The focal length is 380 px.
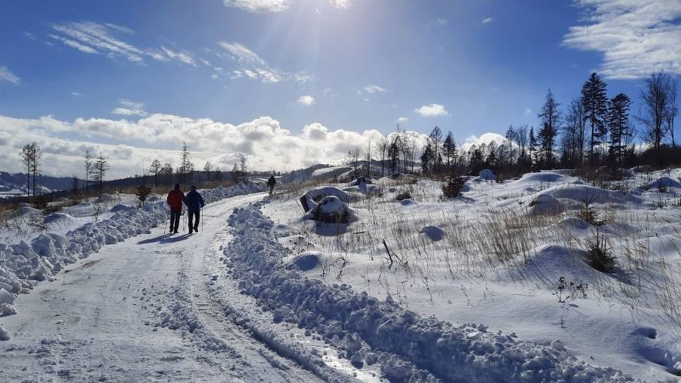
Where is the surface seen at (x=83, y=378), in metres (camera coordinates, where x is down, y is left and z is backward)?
(1.97, 2.69, -3.98)

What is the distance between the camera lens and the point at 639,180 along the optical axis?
1705 cm

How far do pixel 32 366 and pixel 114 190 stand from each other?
1745 inches

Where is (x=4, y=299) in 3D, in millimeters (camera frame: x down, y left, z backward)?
(1685, 5249, -5873)

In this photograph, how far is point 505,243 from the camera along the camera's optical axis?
26.1ft

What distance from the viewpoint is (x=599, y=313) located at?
484cm

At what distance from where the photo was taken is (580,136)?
58.0m

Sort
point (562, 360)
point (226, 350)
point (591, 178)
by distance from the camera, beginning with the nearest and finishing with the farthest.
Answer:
1. point (562, 360)
2. point (226, 350)
3. point (591, 178)

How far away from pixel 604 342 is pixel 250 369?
13.1ft

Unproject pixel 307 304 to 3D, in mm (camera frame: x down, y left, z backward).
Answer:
(1820, 531, -6142)

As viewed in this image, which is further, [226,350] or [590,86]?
[590,86]

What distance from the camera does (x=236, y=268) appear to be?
8588mm

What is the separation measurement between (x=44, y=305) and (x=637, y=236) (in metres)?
11.2

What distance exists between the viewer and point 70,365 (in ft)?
13.9

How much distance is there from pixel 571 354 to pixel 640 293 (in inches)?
85.1

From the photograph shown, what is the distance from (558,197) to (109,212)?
60.3 ft

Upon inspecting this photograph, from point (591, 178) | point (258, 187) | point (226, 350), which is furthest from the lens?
point (258, 187)

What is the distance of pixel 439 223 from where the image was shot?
11869 mm

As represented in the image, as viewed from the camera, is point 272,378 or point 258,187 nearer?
point 272,378

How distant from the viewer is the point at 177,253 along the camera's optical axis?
10.2 metres

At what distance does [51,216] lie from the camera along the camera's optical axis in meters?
15.2

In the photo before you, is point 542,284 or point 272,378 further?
point 542,284

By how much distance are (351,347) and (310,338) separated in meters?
0.61
